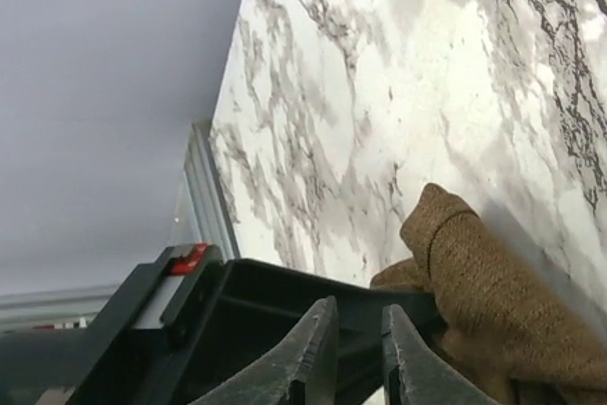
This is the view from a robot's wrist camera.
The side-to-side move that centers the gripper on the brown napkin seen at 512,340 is 4.5 cm right.
